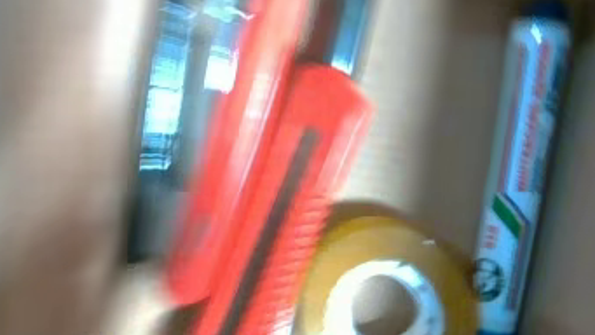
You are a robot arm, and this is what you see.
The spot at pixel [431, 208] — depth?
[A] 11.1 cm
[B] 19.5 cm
B
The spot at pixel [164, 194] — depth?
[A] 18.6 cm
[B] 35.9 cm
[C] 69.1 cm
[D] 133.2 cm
A
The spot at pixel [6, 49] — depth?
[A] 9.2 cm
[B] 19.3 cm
B
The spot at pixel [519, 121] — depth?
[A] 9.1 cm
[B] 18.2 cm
B
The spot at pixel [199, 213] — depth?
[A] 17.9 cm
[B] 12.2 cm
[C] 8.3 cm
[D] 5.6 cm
A
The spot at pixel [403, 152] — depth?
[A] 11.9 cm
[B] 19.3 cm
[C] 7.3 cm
B
